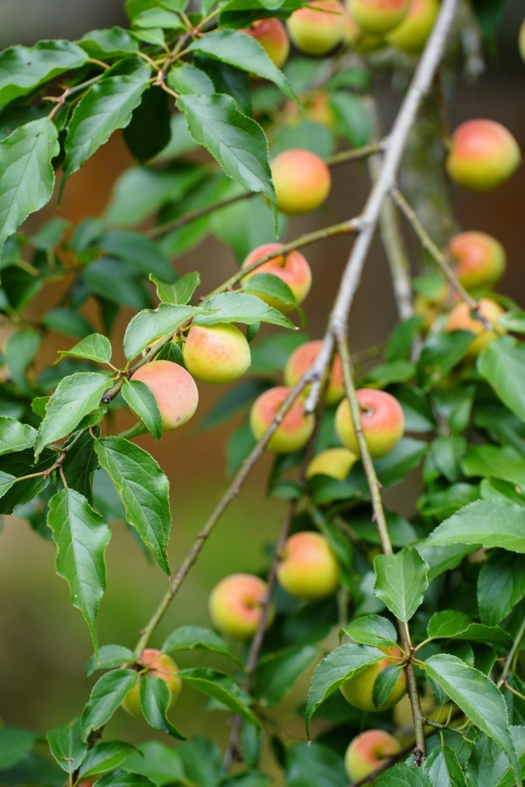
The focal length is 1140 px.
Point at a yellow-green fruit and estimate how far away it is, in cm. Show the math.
Pixel: (367, 680)
Edges: (350, 704), (400, 657)
Apparent size = √((400 - 350)² + (704 - 657)²) = 69 px
Physical size ≈ 3.1 cm
Depth = focal length × physical size / apparent size = 1140 × 3.1 / 69 = 51.2 cm
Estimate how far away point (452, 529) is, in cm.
51.8
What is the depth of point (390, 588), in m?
0.498
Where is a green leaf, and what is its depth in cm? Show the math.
Pixel: (80, 551)
Edges: (68, 488), (96, 649)
Apparent size = √((96 - 68)² + (649 - 488)²) = 163 px
Physical size ≈ 6.7 cm
Depth = focal length × physical size / apparent size = 1140 × 6.7 / 163 = 46.9 cm
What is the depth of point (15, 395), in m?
0.665
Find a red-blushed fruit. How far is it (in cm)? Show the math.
Pixel: (158, 671)
Edges: (129, 714), (170, 657)
Apparent size = √((170 - 129)² + (714 - 657)²) = 70 px
Physical size ≈ 3.5 cm
Depth = focal length × physical size / apparent size = 1140 × 3.5 / 70 = 57.0 cm
